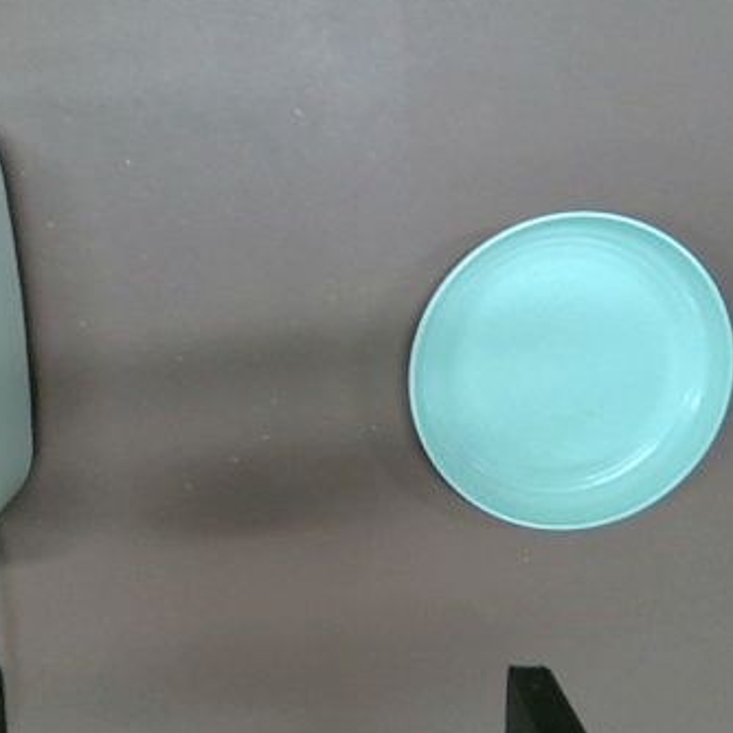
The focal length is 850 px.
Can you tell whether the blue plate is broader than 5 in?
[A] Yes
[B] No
[A] Yes
